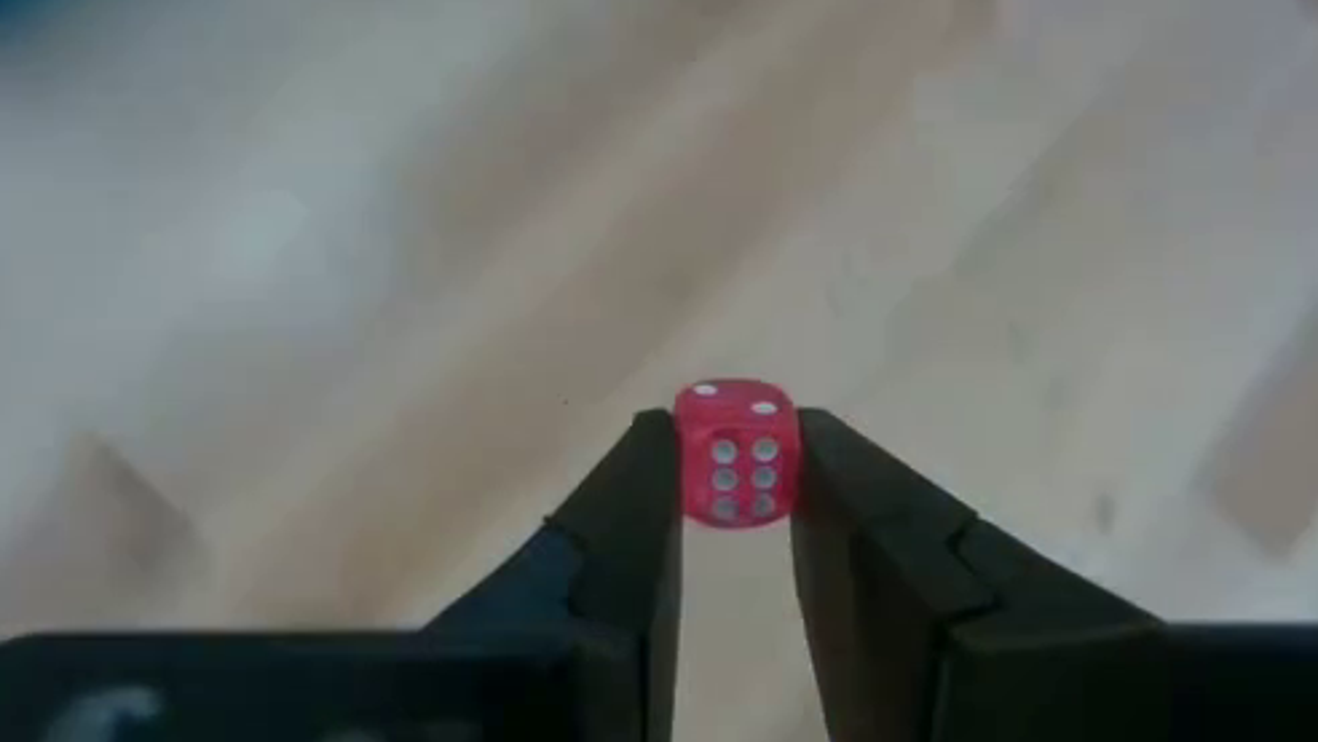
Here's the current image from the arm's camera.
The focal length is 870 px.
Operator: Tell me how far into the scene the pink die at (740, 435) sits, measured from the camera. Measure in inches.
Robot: 3.8 inches
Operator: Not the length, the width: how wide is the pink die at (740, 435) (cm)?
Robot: 1.3 centimeters
